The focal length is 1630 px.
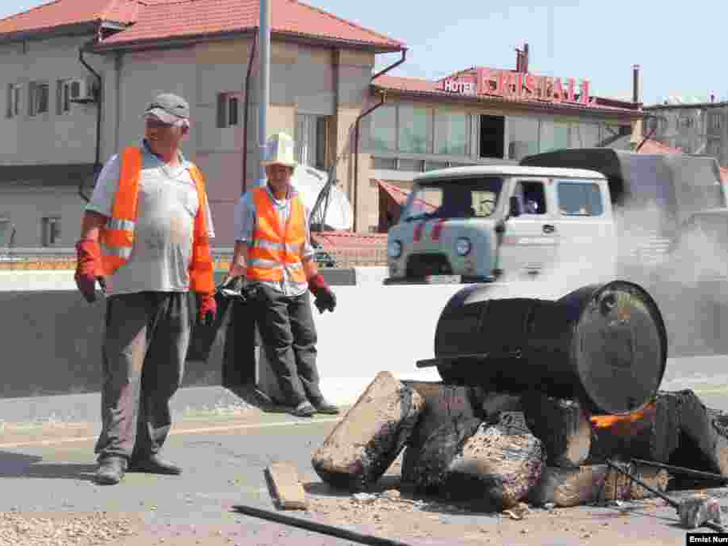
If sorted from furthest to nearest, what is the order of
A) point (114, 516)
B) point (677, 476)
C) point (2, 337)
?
point (2, 337) → point (677, 476) → point (114, 516)

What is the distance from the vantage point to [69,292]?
1055cm

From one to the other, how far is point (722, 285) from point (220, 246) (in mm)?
30285

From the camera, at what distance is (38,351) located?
10311mm

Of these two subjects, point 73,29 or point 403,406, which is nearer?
point 403,406

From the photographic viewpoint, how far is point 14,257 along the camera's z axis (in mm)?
32891

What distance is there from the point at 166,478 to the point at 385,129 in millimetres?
43675

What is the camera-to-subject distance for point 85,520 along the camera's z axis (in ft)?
22.5

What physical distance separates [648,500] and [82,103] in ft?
148

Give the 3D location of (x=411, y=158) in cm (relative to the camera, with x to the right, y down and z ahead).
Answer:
(155, -369, 5258)

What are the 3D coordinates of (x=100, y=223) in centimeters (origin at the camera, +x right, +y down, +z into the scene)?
(-132, -25, 817)

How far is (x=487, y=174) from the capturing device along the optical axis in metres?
22.3

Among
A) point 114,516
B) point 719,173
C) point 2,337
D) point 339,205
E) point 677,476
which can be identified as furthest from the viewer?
point 339,205

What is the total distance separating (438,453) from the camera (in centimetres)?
771

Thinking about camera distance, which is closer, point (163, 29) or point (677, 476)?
point (677, 476)

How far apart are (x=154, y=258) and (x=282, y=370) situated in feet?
10.3

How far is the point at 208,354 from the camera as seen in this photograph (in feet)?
34.7

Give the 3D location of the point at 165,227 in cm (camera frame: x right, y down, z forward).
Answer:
(-101, -23, 824)

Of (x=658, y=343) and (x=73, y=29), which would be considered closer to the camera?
(x=658, y=343)

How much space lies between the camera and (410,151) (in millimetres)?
52554

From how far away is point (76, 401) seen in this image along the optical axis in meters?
10.4

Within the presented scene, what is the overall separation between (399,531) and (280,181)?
15.6 feet

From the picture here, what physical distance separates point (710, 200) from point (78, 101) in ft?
92.4
